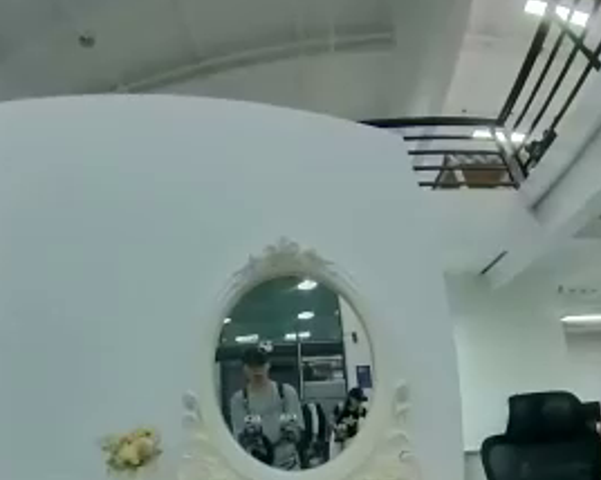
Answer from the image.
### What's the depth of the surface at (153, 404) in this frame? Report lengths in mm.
853 millimeters.

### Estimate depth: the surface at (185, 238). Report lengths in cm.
112.1 centimeters.

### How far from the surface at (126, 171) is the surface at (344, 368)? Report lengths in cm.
110.1 centimeters.

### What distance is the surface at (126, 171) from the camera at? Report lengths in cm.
130.0 centimeters.

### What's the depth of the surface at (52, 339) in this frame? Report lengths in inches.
37.5 inches.

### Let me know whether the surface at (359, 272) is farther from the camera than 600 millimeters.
Yep.

